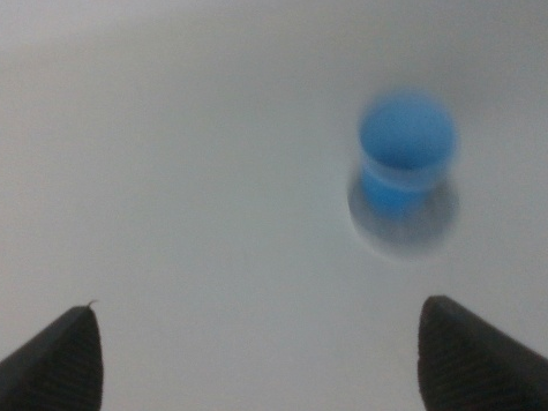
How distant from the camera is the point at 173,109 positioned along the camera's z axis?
0.521 meters

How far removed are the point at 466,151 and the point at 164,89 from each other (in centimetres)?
29.7

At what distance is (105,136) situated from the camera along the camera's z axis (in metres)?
0.512

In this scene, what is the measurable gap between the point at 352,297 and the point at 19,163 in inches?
13.60

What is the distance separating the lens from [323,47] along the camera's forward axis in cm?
53.9

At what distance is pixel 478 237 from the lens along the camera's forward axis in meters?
0.432

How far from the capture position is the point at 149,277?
0.440m

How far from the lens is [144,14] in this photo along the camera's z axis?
0.529 m

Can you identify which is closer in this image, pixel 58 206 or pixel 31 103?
pixel 58 206

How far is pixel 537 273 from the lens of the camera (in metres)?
0.415

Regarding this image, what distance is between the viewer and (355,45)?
536 millimetres

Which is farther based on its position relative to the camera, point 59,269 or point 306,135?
point 306,135

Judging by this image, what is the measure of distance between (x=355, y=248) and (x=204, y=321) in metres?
0.138

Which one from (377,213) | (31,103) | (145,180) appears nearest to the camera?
(377,213)

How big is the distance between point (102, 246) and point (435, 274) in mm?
283

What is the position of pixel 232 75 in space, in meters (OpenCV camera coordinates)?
(-0.043, -0.133, 0.533)

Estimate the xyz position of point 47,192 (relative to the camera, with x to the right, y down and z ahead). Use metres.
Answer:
(-0.215, -0.013, 0.488)

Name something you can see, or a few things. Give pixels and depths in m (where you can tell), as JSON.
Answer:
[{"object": "mat", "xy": [405, 223], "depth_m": 0.443}, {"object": "cup", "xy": [405, 154]}]
